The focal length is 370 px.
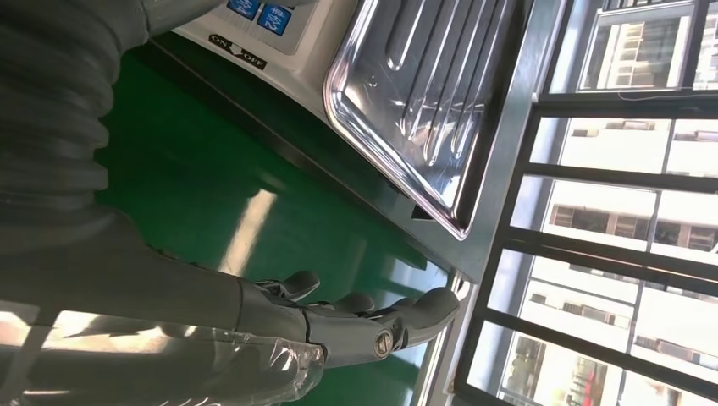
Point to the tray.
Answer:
(422, 109)

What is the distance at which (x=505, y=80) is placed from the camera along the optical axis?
33.4 centimetres

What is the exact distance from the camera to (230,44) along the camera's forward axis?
0.152 m
